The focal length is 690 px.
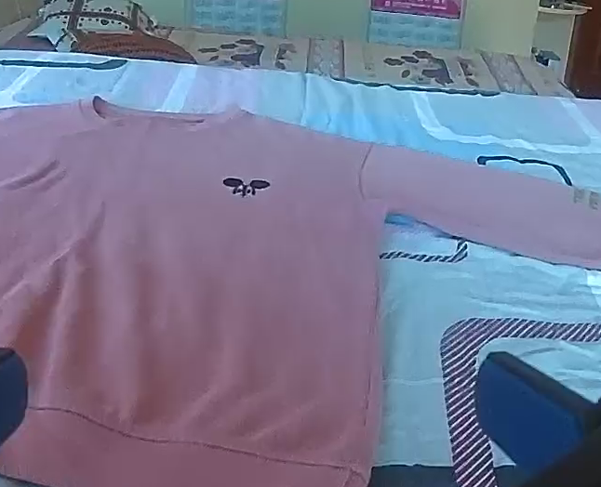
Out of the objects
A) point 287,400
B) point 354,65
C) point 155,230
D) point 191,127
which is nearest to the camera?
point 287,400

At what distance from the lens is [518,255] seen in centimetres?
56.9

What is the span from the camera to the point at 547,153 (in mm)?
769

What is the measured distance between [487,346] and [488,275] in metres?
0.091

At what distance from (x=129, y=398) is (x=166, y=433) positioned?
0.036 metres

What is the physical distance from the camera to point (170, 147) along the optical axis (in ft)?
2.318

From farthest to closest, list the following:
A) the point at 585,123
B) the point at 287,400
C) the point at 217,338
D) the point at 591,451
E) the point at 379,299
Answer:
the point at 585,123 → the point at 379,299 → the point at 217,338 → the point at 287,400 → the point at 591,451

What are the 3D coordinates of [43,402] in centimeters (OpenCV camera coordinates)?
(-14.8, 9.4, 37.7)

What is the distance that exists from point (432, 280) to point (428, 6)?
7.958ft

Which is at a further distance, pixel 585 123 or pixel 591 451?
pixel 585 123

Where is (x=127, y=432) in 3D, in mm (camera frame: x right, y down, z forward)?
(-94, 105, 365)

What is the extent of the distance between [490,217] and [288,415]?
31.8 centimetres

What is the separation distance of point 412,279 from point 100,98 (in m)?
0.467

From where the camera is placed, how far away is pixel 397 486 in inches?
13.92

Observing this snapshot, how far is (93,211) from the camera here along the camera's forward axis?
57.9cm

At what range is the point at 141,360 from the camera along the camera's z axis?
0.419 metres

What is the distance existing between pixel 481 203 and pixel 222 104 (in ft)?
1.170

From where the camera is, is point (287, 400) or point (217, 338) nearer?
point (287, 400)

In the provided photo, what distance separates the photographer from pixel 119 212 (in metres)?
0.583

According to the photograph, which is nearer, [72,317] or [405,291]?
[72,317]

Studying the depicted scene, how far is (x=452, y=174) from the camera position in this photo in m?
0.691

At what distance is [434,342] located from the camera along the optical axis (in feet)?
1.526

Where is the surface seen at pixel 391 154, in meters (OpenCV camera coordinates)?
(0.096, -0.093, 0.724)
